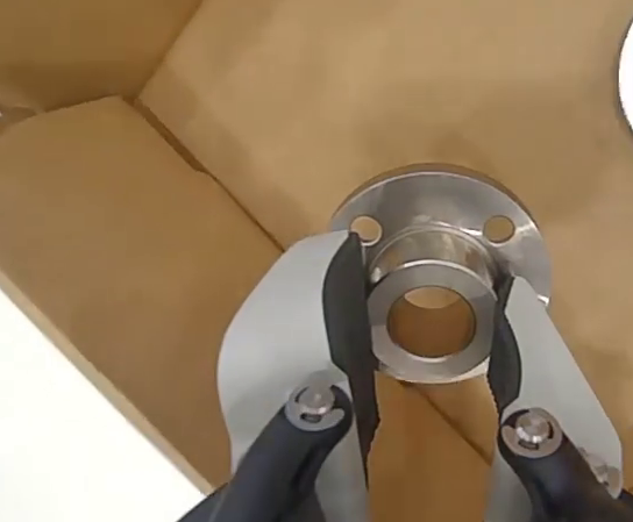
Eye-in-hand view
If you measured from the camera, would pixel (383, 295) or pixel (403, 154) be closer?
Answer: pixel (383, 295)
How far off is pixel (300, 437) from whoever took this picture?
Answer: ~77 millimetres
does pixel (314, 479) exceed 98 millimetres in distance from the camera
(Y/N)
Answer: N
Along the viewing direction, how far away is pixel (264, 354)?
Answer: ~87 millimetres
